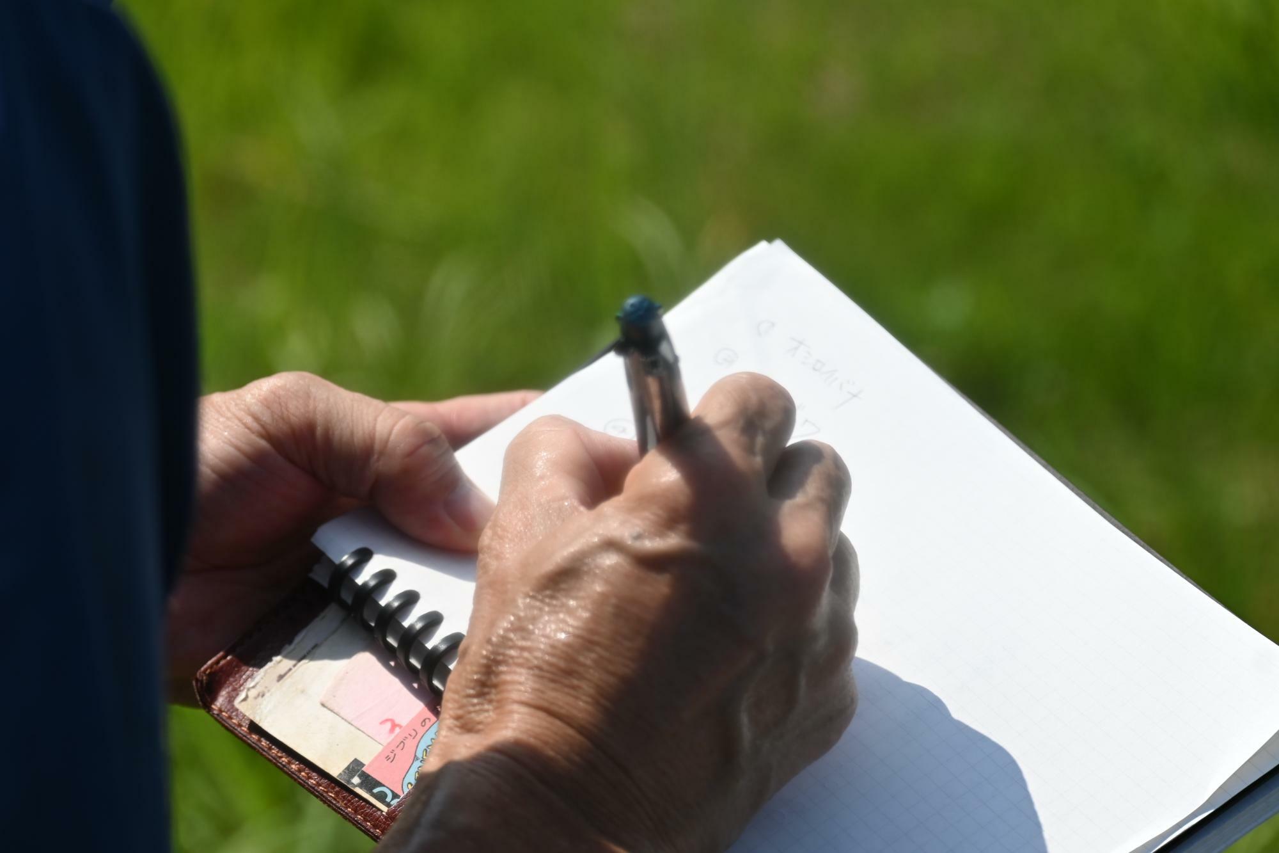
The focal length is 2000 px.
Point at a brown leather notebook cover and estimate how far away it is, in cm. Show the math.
Pixel: (234, 721)
Endpoints: (244, 634), (375, 839)
Apparent span = √((375 − 244)² + (839 − 634)²) = 243 px
Real span ≈ 6.2 cm
Depth = focal length × real span ÷ apparent span = 2000 × 6.2 ÷ 243 = 51.0 cm
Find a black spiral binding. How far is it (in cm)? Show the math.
Pixel: (389, 615)
Endpoints: (339, 560), (447, 681)
Apparent span = √((447 − 339)² + (681 − 560)²) = 162 px
Real span ≈ 4.1 cm
Depth = focal length × real span ÷ apparent span = 2000 × 4.1 ÷ 162 = 50.6 cm
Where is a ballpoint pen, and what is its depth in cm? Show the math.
Pixel: (650, 372)
Endpoints: (637, 296), (661, 438)
Apparent span = √((661 − 637)² + (438 − 296)²) = 144 px
Real span ≈ 3.1 cm
Depth = focal length × real span ÷ apparent span = 2000 × 3.1 ÷ 144 = 43.1 cm
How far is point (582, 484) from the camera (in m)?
0.463
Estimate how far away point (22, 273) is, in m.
0.321
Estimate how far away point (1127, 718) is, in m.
0.468
